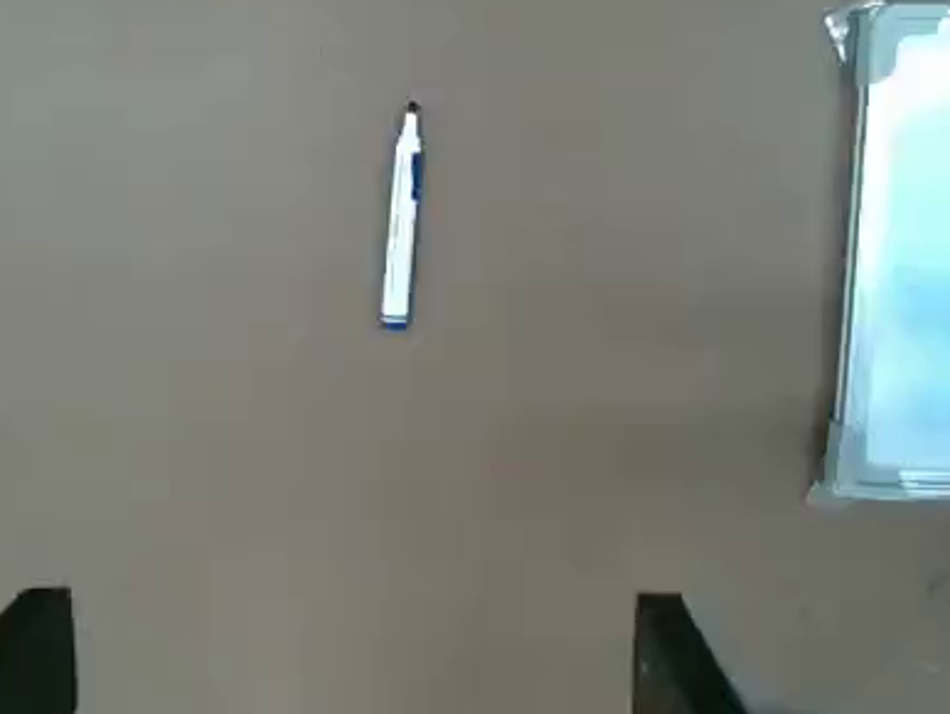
Ignoring left-right and up-down, how far ahead of the fingers along the gripper's axis is the white marker? Answer in cm.
roughly 43.4cm
